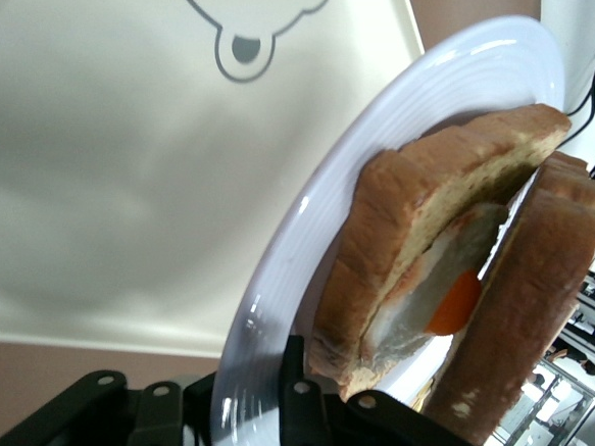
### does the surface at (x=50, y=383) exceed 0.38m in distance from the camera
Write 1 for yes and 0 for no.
0

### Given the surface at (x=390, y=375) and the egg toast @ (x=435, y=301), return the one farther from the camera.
The surface at (x=390, y=375).

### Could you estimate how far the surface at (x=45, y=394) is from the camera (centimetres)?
Approximately 21.9cm.

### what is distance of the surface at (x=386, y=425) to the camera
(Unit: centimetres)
Approximately 9.9cm.

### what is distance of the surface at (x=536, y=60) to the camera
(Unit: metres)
Approximately 0.153m.

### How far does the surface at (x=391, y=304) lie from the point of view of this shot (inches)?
Approximately 5.3in.

